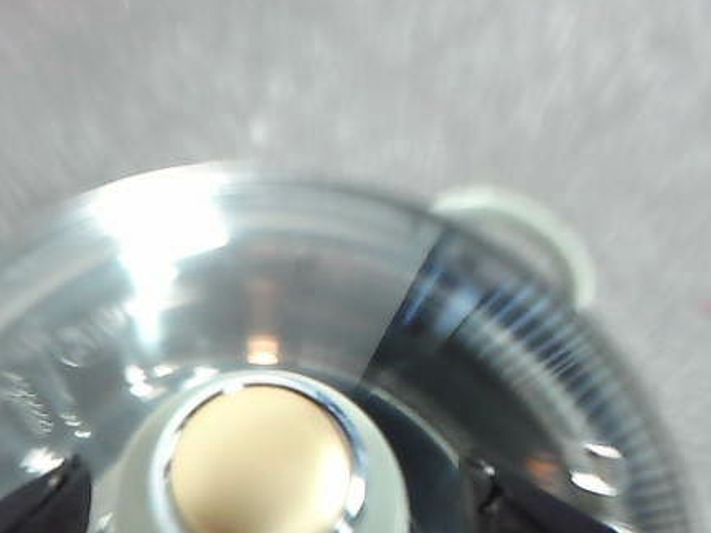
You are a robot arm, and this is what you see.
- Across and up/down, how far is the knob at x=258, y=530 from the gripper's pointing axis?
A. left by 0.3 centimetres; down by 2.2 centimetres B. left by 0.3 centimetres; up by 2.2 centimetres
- A
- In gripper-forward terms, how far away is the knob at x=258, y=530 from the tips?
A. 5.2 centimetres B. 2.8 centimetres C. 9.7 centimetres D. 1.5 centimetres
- D
